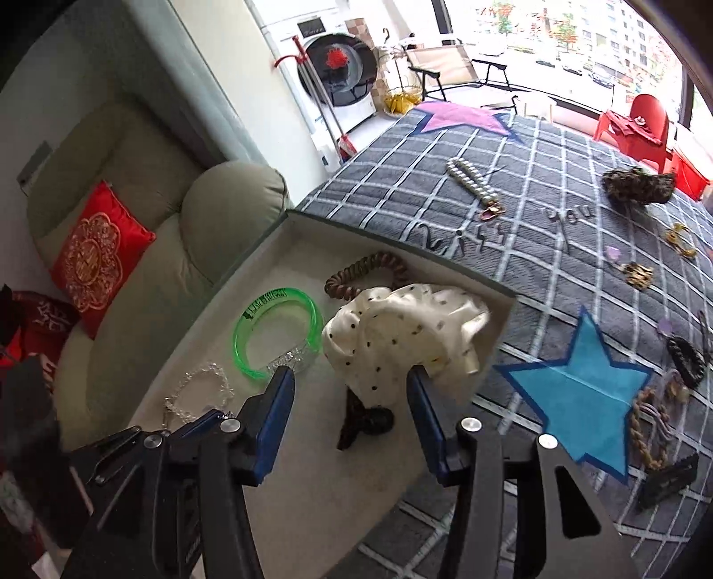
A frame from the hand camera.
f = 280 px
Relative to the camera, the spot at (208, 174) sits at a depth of 604 mm.
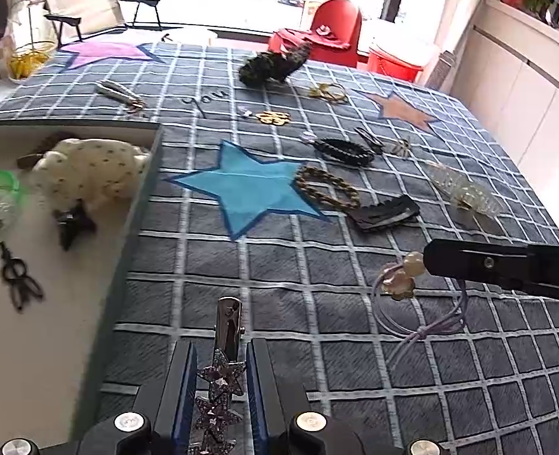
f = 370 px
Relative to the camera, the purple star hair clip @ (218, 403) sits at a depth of 115 mm.
